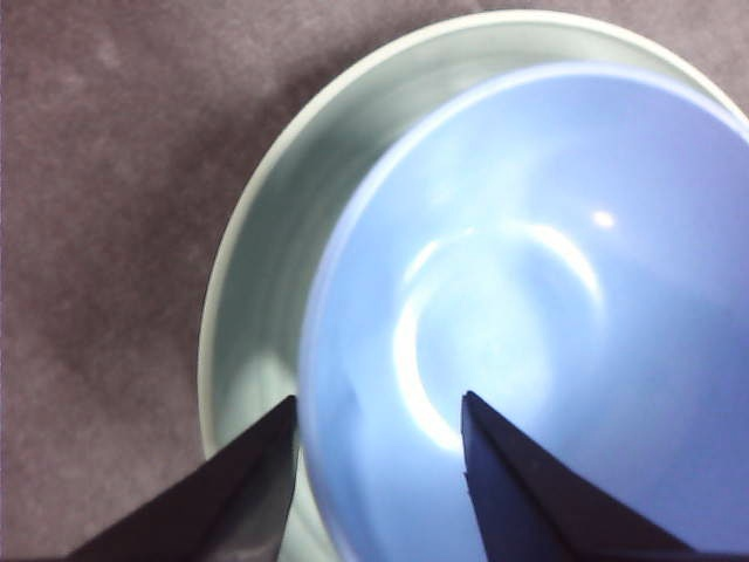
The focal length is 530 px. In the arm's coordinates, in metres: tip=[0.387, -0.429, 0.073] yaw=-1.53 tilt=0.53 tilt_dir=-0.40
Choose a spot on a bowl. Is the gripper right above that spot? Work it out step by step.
Bowl: at (526, 293)
Spot straight below the gripper: (370, 401)
Gap right in the image: about 0.052 m
Gap up in the image: about 0.031 m
Image right, in the arm's axes = (cos(yaw), sin(yaw)) = (cos(-1.53), sin(-1.53)) = (0.041, -0.999)
Image up, in the arm's axes = (-sin(yaw), cos(yaw)) = (0.999, 0.041)
Move = gap right * image right + gap up * image up = 0.052 * (0.041, -0.999) + 0.031 * (0.999, 0.041) = (0.033, -0.051) m
New position = tip + move = (0.387, -0.429) + (0.033, -0.051) = (0.420, -0.480) m
Length of the move = sqrt(0.033^2 + (-0.051)^2) = 0.061 m
Lined up (within 0.02 m)? 0.061 >= 0.02, so no
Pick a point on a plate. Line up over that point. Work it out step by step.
Plate: at (263, 281)
Spot straight below the gripper: (370, 401)
Gap right in the image: about -0.029 m
Gap up in the image: about 0.032 m
Image right, in the arm's axes = (cos(yaw), sin(yaw)) = (cos(-1.53), sin(-1.53)) = (0.041, -0.999)
Image up, in the arm's axes = (-sin(yaw), cos(yaw)) = (0.999, 0.041)
Move = gap right * image right + gap up * image up = -0.029 * (0.041, -0.999) + 0.032 * (0.999, 0.041) = (0.031, 0.030) m
New position = tip + move = (0.387, -0.429) + (0.031, 0.030) = (0.418, -0.399) m
Length of the move = sqrt(0.031^2 + 0.030^2) = 0.043 m
Lined up before the move (within 0.02 m)? 0.043 >= 0.02, so no
